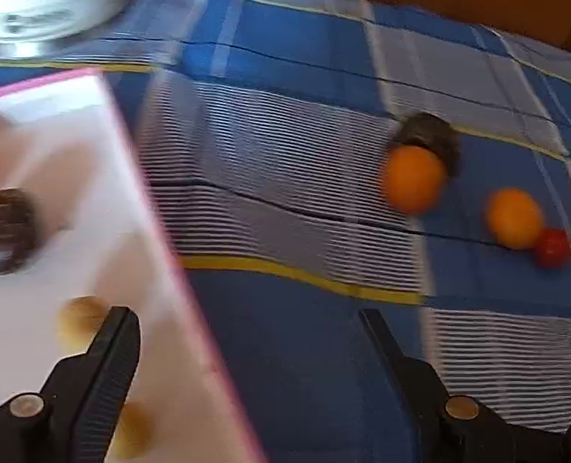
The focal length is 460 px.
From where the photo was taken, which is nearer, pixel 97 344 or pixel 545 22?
pixel 97 344

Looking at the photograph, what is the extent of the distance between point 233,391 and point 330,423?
0.141 feet

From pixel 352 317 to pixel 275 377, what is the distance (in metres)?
0.050

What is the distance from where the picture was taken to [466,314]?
9.22 inches

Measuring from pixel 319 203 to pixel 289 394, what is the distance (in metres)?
0.115

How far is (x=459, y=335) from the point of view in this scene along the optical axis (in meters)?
0.226

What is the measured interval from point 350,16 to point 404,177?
0.835 feet

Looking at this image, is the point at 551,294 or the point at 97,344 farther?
the point at 551,294

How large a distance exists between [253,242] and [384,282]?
2.85 inches

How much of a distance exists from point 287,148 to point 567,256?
7.79 inches

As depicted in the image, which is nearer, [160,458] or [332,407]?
[160,458]

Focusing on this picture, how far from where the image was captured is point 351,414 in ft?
0.614

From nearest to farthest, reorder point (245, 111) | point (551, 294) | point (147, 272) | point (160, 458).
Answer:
1. point (160, 458)
2. point (147, 272)
3. point (551, 294)
4. point (245, 111)

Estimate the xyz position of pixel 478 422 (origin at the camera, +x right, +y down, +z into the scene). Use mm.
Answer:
(36, 36, 75)

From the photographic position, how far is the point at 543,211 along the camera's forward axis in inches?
11.82

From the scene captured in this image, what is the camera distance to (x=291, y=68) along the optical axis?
1.120 feet

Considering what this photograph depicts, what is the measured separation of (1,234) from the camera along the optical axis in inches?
7.19

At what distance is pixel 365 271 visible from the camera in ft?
0.786

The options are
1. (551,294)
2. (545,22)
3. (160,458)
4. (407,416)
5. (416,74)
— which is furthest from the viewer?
(545,22)

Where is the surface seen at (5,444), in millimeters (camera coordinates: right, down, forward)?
(-45, 37, 60)

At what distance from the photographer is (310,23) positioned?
1.307ft

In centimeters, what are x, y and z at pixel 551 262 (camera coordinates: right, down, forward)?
(17.0, 2.2, 25.7)

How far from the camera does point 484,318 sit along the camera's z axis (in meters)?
0.235
